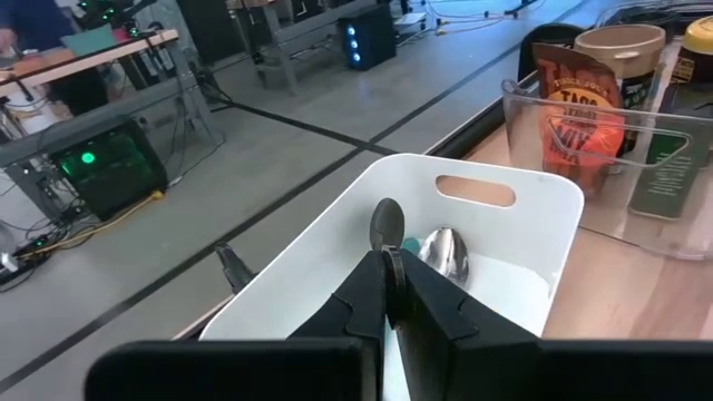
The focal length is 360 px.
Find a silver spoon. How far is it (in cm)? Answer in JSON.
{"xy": [443, 251], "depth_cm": 26.0}
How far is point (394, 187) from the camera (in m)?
0.266
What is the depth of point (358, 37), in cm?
343.3
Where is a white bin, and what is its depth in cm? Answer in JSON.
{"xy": [518, 235], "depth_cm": 24.7}
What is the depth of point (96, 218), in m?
2.212
